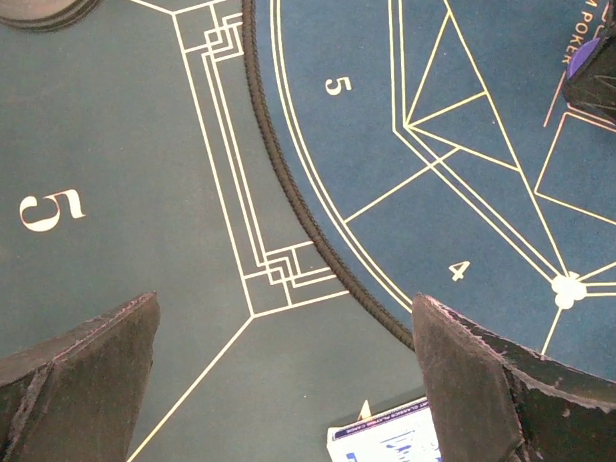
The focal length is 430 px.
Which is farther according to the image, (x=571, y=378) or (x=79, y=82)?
(x=79, y=82)

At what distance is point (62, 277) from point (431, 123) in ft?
0.913

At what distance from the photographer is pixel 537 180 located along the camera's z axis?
0.292 metres

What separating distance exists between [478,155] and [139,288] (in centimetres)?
25.2

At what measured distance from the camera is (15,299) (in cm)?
30.2

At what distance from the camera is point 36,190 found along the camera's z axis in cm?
30.0

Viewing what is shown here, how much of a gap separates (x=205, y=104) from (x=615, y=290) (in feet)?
1.018

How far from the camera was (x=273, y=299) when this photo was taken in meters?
0.299

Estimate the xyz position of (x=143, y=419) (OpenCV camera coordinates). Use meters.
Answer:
(-0.117, 0.134, 0.302)

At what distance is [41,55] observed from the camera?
0.298m

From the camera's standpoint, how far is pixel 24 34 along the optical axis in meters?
0.298

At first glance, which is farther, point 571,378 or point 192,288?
point 192,288

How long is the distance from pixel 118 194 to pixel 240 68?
0.122m

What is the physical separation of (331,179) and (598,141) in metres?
0.184

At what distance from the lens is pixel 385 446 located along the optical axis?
11.01 inches

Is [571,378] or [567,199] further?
[567,199]

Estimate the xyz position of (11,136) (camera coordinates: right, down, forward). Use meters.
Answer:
(-0.209, -0.067, 0.299)

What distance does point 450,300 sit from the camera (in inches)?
11.57

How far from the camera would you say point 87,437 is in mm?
97

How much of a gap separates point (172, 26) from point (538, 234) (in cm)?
29.0

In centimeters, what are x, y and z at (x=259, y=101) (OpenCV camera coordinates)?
(-3.3, -8.9, 29.4)
